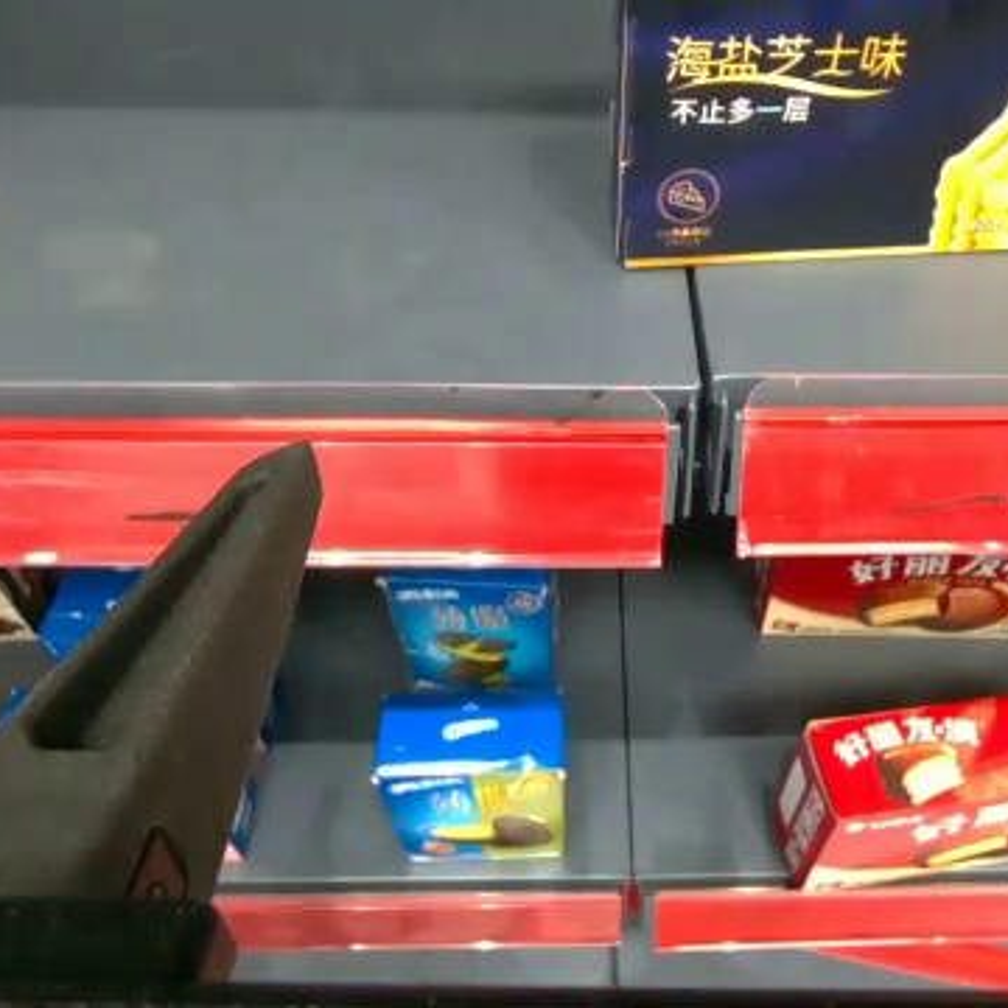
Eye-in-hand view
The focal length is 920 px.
(1) narrower than 57 mm, the dark blue cracker box @ (469, 765)?
1. Yes
2. No
Solution: 2
(2) In this picture, how far from the camera is the dark blue cracker box @ (469, 765)?
1. 455 mm
2. 317 mm
3. 654 mm
4. 221 mm
Solution: 1
